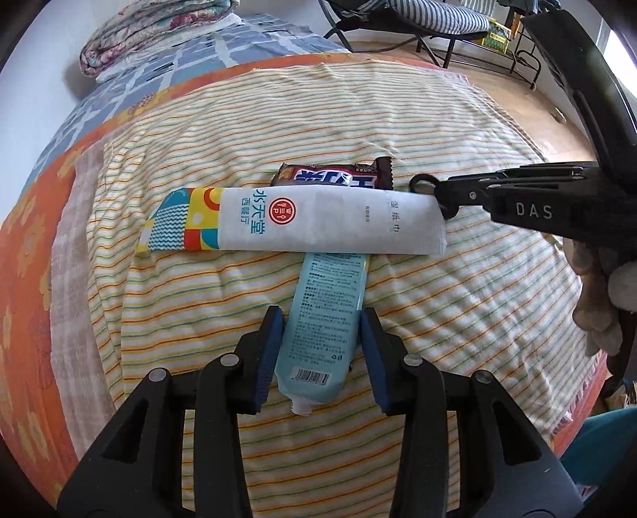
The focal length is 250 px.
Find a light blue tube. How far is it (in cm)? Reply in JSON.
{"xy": [321, 330], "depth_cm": 11.4}
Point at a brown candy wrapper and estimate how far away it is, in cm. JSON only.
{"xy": [377, 175], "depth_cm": 14.9}
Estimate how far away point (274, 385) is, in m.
0.107
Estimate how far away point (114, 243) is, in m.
0.140
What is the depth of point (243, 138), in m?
0.184
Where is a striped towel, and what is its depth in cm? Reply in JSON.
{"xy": [492, 305], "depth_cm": 12.8}
